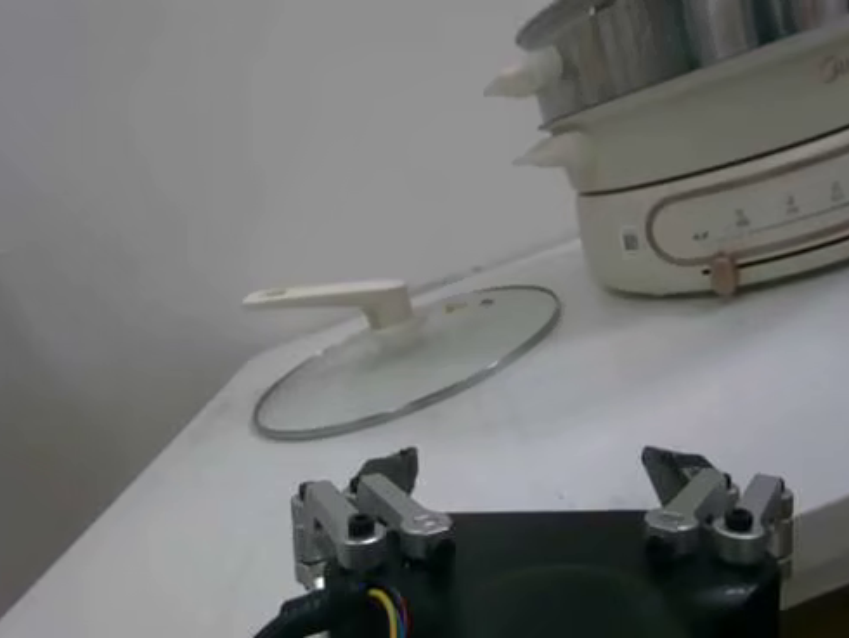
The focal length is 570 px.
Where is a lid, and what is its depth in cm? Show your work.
Pixel: (390, 371)
Edges: (257, 424), (559, 302)
Size in the image = √((559 − 257)² + (424 − 302)²) = 326 px
Actual size ≈ 27.0 cm
Depth = focal length × actual size / size in the image = 570 × 27.0 / 326 = 47.2 cm
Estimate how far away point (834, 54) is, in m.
0.33
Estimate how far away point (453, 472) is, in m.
0.30
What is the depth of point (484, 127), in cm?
72.4
